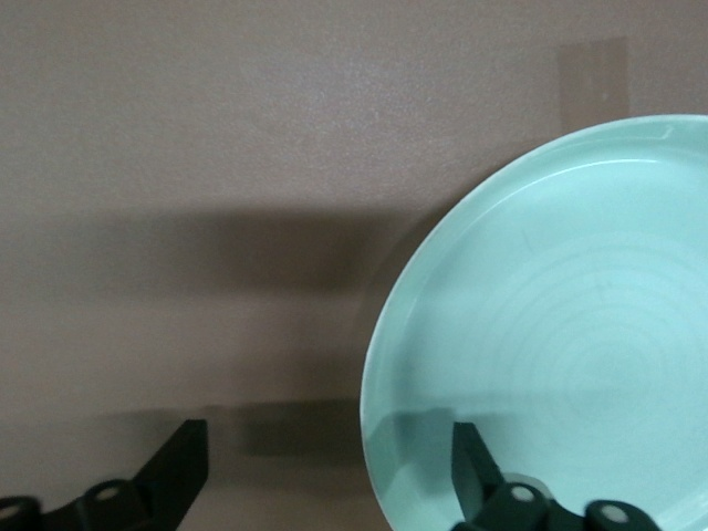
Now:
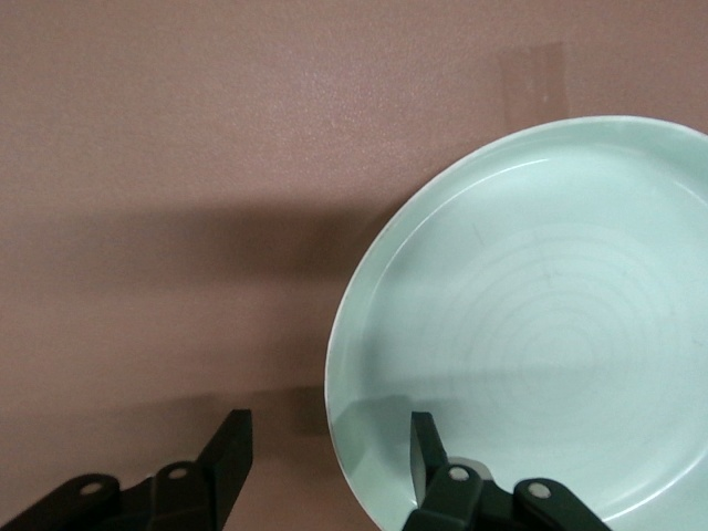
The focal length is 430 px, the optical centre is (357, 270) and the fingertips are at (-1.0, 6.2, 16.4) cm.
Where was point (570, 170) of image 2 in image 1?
[629, 175]
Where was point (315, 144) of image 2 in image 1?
[357, 139]
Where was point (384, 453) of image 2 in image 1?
[419, 470]
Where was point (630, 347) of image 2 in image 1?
[685, 367]
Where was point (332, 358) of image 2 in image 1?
[370, 369]
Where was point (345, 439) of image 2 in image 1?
[379, 455]
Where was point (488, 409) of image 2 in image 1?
[529, 427]
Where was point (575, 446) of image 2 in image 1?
[623, 471]
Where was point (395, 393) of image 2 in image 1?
[433, 406]
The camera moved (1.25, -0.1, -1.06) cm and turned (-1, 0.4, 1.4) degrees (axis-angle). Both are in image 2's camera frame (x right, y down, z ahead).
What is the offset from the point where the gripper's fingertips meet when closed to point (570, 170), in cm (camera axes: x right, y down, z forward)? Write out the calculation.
Same point in image 1: (629, 175)
Lens distortion: small
Corrected for the turn = (629, 175) rotated by (1, -0.4, -1.4) degrees = (623, 161)
Shift in x = 623 - 570 = 53 px
Pixels from centre = 623 - 357 = 266 px
Depth = (focal length × move right - pixels from centre × move ahead) / shift = (430 × 1.25 - 266 × (-1.06)) / 53 = (537.5 - (-281.96)) / 53 = 819.46 / 53 = 15.5 cm
Right of the camera = (x - centre x) × depth / focal length = (570 - 357) × 15.5 / 430 = 7.7 cm
Down from the camera = (y - centre y) × depth / focal length = (170 - 270) × 15.5 / 430 = -3.6 cm
From the fingertips = (right, down, depth) - fingertips = (7.7, -3.6, 15.5) - (-1.0, 6.2, 16.4) = (8.7, -9.8, -0.9) cm
Between the fingers? no
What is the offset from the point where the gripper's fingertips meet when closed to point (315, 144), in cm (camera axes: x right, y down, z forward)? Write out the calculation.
Same point in image 1: (357, 139)
Lens distortion: small
Corrected for the turn = (357, 139) rotated by (1, -0.4, -1.4) degrees = (351, 131)
Shift in x = 351 - 315 = 36 px
Pixels from centre = 351 - 357 = -6 px
Depth = (focal length × move right - pixels from centre × move ahead) / shift = (430 × 1.25 - (-6) × (-1.06)) / 36 = (537.5 - 6.36) / 36 = 531.14 / 36 = 14.8 cm
Right of the camera = (x - centre x) × depth / focal length = (315 - 357) × 14.8 / 430 = -1.4 cm
Down from the camera = (y - centre y) × depth / focal length = (144 - 270) × 14.8 / 430 = -4.3 cm
From the fingertips = (right, down, depth) - fingertips = (-1.4, -4.3, 14.8) - (-1.0, 6.2, 16.4) = (-0.4, -10.5, -1.6) cm
Between the fingers? no
